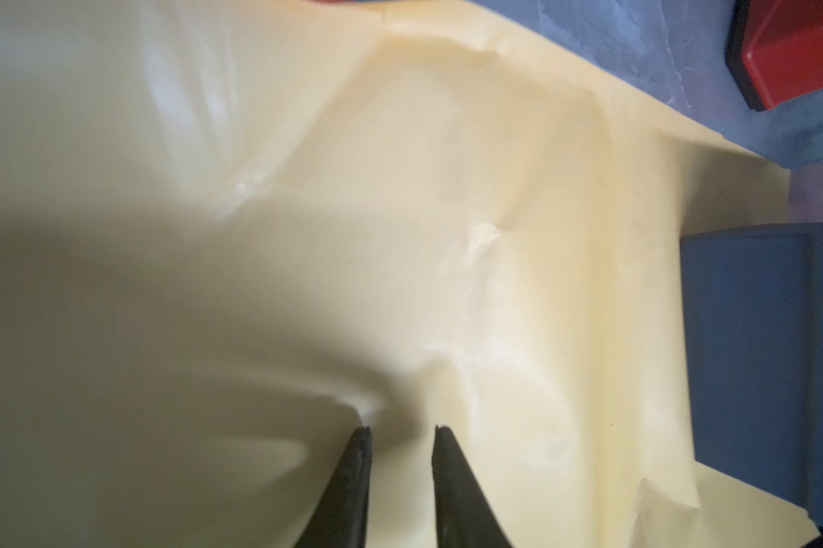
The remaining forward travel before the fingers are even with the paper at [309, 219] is 1.9 centimetres.
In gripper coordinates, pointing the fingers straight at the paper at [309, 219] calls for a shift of 2.4 centimetres left and 6.0 centimetres up.
